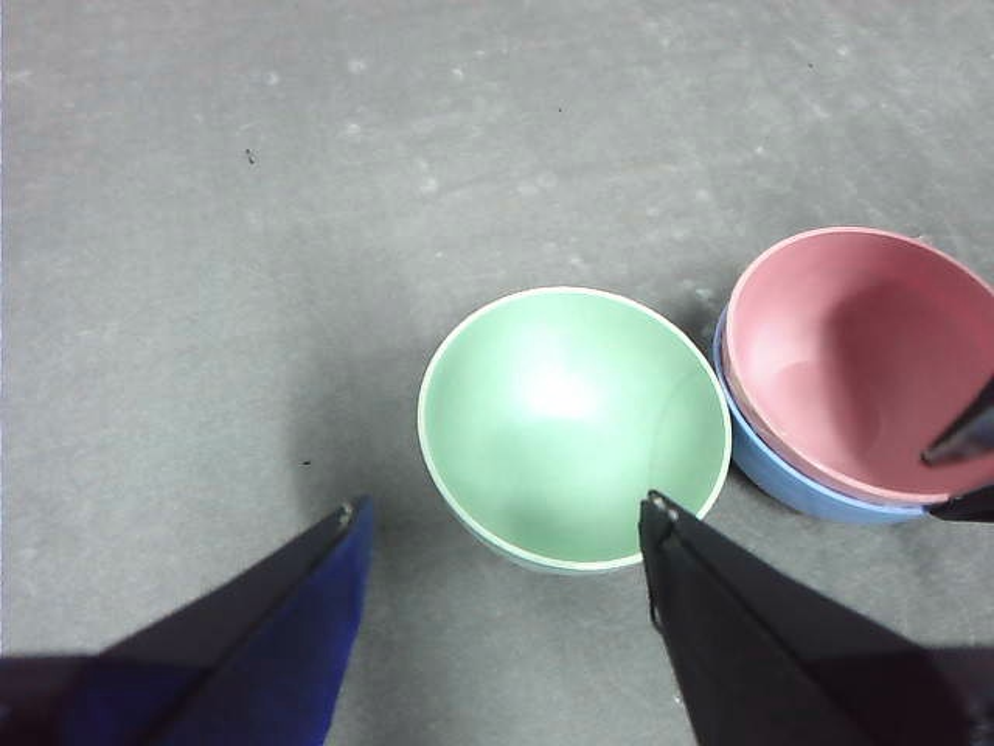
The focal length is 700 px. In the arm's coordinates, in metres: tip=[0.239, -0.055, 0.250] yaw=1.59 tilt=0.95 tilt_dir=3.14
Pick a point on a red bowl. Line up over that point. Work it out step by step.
Red bowl: at (853, 358)
Where the gripper would land: (492, 721)
Gap right in the picture ≈ 0.214 m
Gap up in the picture ≈ 0.194 m
Picture right, in the arm's axes = (cos(yaw), sin(yaw)) = (cos(1.59), sin(1.59)) = (-0.019, 1.000)
Picture up, in the arm's axes = (-sin(yaw), cos(yaw)) = (-1.000, -0.019)
Move = gap right · picture right + gap up · picture up = 0.214 · (-0.019, 1.000) + 0.194 · (-1.000, -0.019) = (-0.198, 0.210) m
Goal = tip + move = (0.239, -0.055) + (-0.198, 0.210) = (0.041, 0.155) m
Length of the move = √((-0.198)² + 0.210²) = 0.289 m
Lined up before the move (within 0.02 m)? 0.289 ≥ 0.02, so no
